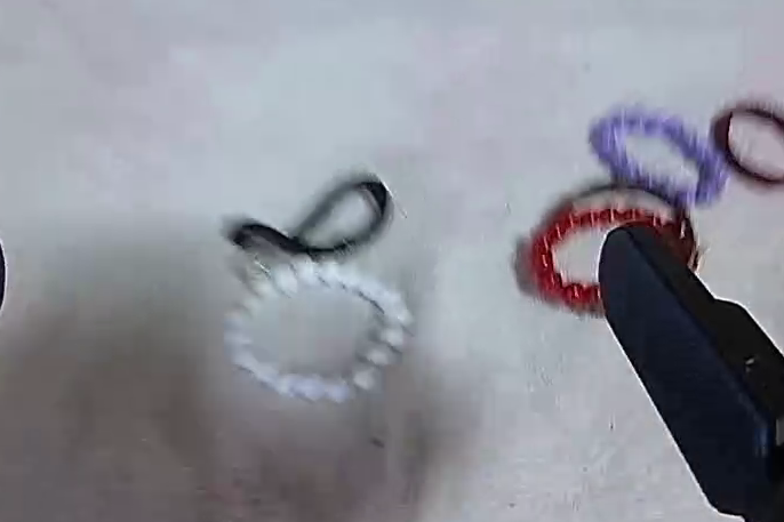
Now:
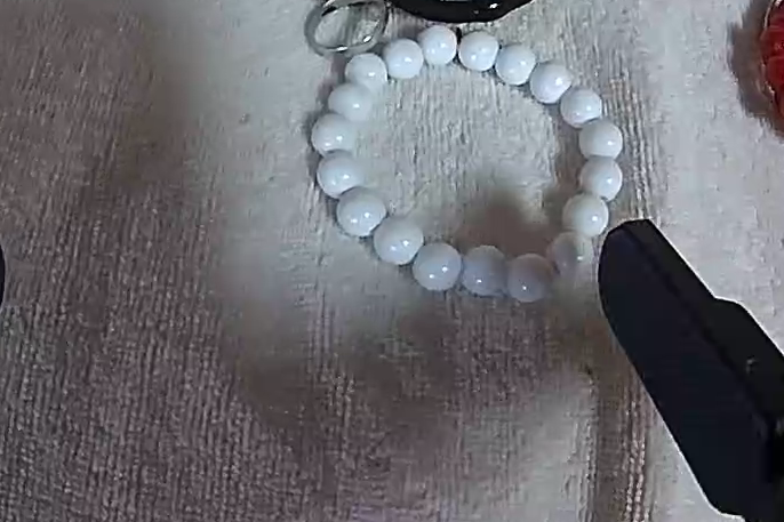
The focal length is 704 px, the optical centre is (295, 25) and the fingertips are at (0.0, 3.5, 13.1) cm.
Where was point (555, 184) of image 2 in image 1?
[367, 342]
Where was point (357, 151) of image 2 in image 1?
[250, 327]
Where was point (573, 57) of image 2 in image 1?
[391, 270]
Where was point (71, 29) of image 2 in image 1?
[98, 263]
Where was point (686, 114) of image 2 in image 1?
[466, 297]
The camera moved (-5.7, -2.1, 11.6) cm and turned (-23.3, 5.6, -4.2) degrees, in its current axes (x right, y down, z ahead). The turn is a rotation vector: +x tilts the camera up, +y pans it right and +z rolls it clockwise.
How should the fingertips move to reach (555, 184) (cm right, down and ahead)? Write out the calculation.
Match in image 1: (367, 342)
Lens distortion: significant, but it mostly cancels in the depth
Corrected for the turn = (367, 342) rotated by (23.3, -5.6, 4.2) degrees = (283, 38)
Disparity in x = 283 − 555 = -272 px
Pixels from centre = 283 − 295 = -12 px
Depth = (focal length × move right − pixels from centre × move ahead) / disparity = (704 × (-5.7) − (-12) × 11.6) / (-272) = (-4012.8 − (-139.2)) / (-272) = -3873.6 / (-272) = 14.2 cm
Right of the camera ≈ 5.6 cm
Down from the camera ≈ 3.4 cm
Offset = (right, down, depth) − fingertips = (5.6, 3.4, 14.2) − (0.0, 3.5, 13.1) = (5.6, -0.1, 1.1) cm
Between the fingers? no
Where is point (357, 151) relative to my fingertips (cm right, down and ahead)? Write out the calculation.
Match in image 1: (250, 327)
Lens distortion: significant, but it mostly cancels in the depth
Corrected for the turn = (250, 327) rotated by (23.3, -5.6, 4.2) degrees = (175, 19)
Disparity in x = 175 − 357 = -182 px
Pixels from centre = 175 − 295 = -120 px
Depth = (focal length × move right − pixels from centre × move ahead) / disparity = (704 × (-5.7) − (-120) × 11.6) / (-182) = (-4012.8 − (-1392)) / (-182) = -2620.8 / (-182) = 14.4 cm
Right of the camera = (x − centre x) × depth / focal length = (357 − 295) × 14.4 / 704 = 1.3 cm
Down from the camera = (y − centre y) × depth / focal length = (151 − 25) × 14.4 / 704 = 2.6 cm
Offset = (right, down, depth) − fingertips = (1.3, 2.6, 14.4) − (0.0, 3.5, 13.1) = (1.3, -0.9, 1.3) cm
Between the fingers? no
